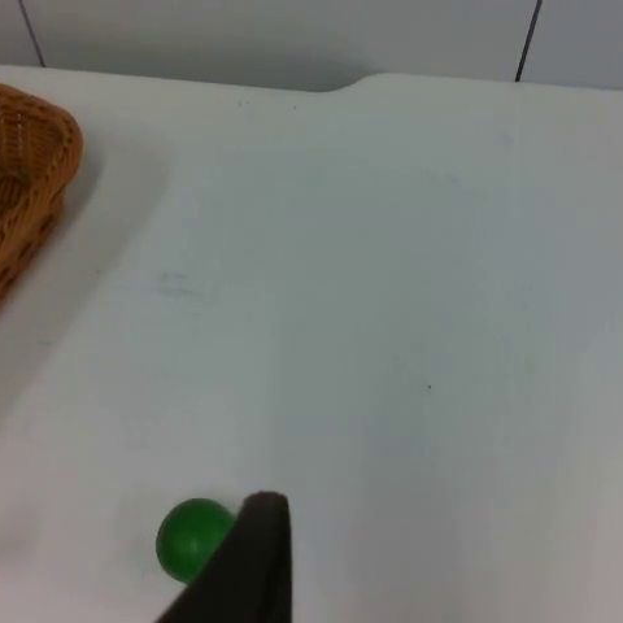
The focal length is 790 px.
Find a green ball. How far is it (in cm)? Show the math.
Position in the image: (194, 537)
Opposite edges: (165, 570), (213, 501)
Apparent span = √((213 − 165)² + (570 − 501)²) = 84 px
Real span ≈ 4.3 cm
Depth = focal length × real span ÷ apparent span = 790 × 4.3 ÷ 84 = 40.4 cm
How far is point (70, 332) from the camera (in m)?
0.527
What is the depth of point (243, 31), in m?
0.649
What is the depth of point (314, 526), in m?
0.459
